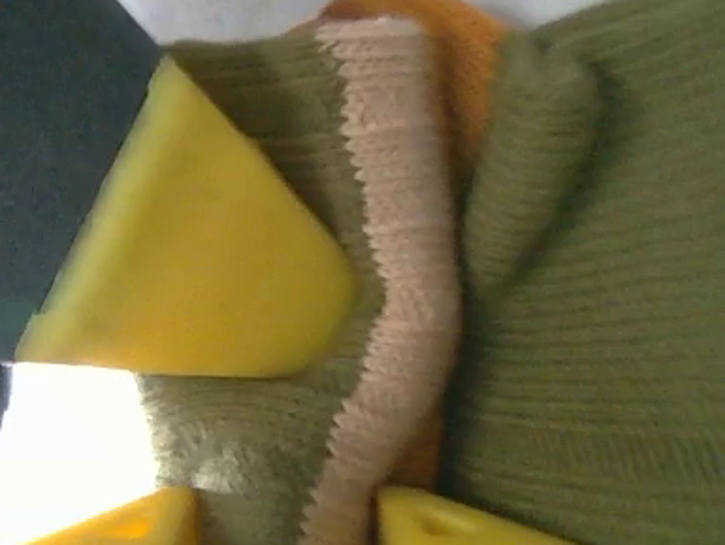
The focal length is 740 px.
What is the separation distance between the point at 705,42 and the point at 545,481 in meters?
0.052

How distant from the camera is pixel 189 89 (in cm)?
7.6

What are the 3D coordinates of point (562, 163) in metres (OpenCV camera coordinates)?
(0.022, -0.012, 0.085)

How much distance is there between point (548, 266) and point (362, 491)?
1.37 inches

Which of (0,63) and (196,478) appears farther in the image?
(196,478)

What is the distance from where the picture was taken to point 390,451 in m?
0.091

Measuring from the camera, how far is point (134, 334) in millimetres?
79

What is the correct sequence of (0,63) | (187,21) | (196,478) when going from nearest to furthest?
(0,63) < (196,478) < (187,21)

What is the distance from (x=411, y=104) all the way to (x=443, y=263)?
1.9 centimetres

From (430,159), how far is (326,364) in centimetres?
2.8

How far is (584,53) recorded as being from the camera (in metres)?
0.089

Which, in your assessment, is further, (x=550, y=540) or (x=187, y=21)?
(x=187, y=21)

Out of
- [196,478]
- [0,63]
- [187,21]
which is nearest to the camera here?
[0,63]

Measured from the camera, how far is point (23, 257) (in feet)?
0.238

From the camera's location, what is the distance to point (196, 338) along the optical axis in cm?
8.3

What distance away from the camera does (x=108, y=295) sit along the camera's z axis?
7.5cm

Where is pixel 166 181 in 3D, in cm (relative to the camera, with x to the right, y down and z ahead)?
(-2.0, -0.9, 7.5)

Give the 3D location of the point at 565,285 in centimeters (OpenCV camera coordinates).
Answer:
(2.4, 0.1, 9.0)

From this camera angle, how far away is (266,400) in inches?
3.55

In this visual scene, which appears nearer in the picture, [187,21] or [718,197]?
[718,197]

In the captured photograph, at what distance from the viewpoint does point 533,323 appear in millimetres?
93

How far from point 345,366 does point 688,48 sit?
0.169ft
